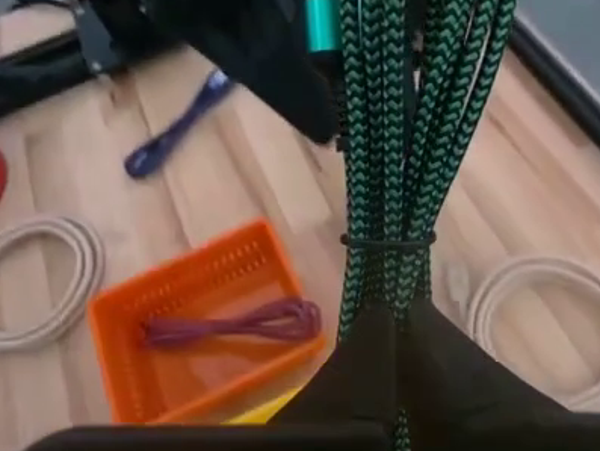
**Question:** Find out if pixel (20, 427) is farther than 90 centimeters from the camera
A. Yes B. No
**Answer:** B

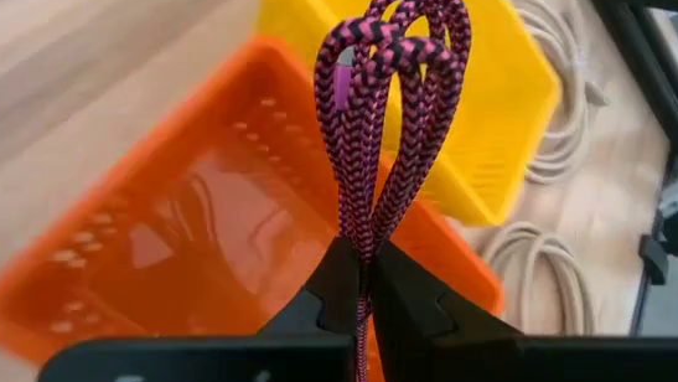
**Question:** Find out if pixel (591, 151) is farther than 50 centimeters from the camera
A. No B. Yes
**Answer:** A

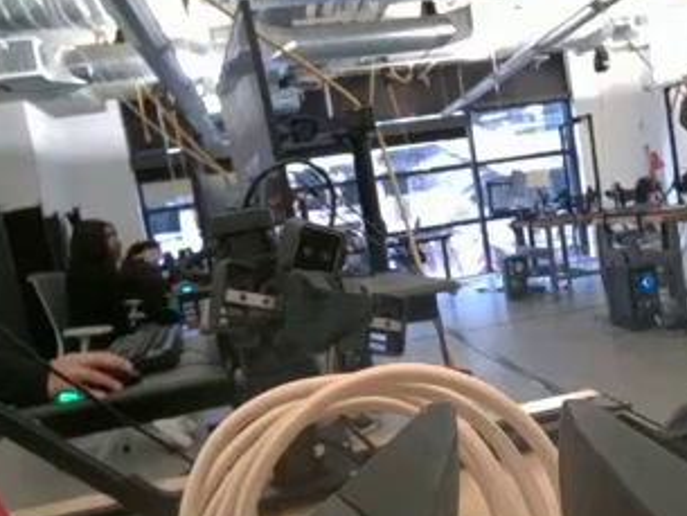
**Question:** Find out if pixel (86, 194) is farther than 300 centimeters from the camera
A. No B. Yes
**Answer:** B

